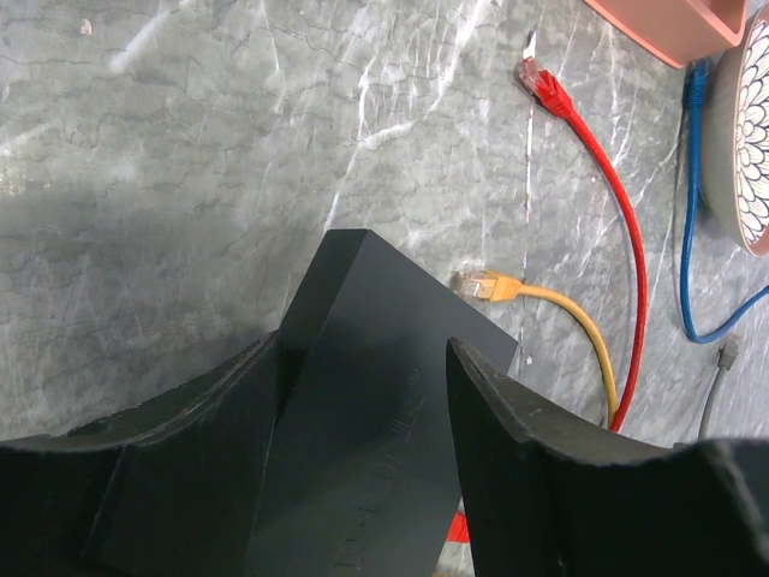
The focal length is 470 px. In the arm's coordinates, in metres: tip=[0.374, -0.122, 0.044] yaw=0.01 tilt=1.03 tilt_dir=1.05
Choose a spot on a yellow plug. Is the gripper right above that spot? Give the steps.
Yellow plug: pixel (484, 285)
Where the gripper would land: (354, 345)
Error right in the image: about 0.084 m
Error up in the image: about 0.018 m
Image right, in the arm's axes = (cos(yaw), sin(yaw)) = (cos(0.01), sin(0.01)) = (1.000, 0.010)
Image up, in the arm's axes = (-sin(yaw), cos(yaw)) = (-0.010, 1.000)
Move = error right * image right + error up * image up = 0.084 * (1.000, 0.010) + 0.018 * (-0.010, 1.000) = (0.084, 0.019) m
Target = tip + move = (0.374, -0.122) + (0.084, 0.019) = (0.458, -0.103) m
Distance to move = sqrt(0.084^2 + 0.019^2) = 0.086 m
Lined up (within 0.02 m)? 0.086 >= 0.02, so no
